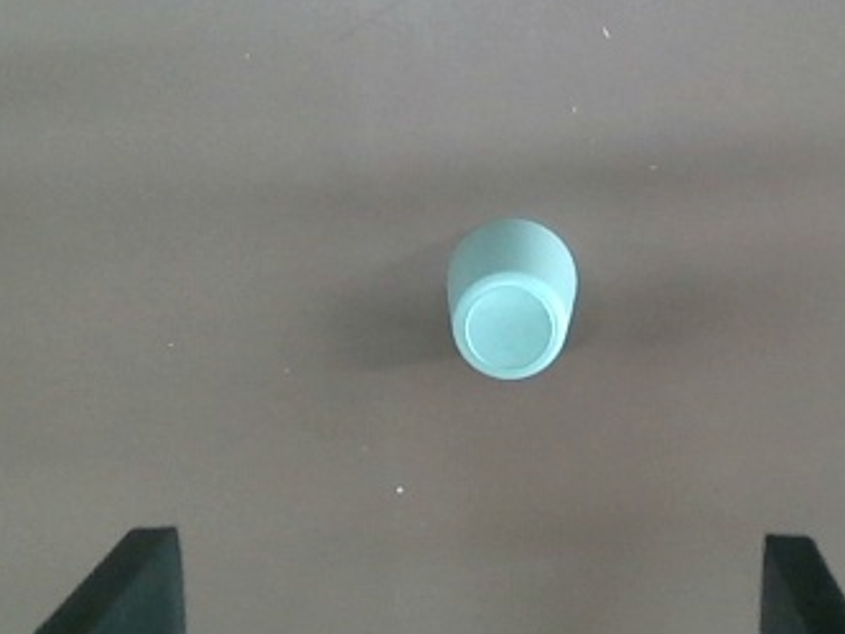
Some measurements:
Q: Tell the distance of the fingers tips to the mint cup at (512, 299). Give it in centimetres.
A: 32.3 cm.
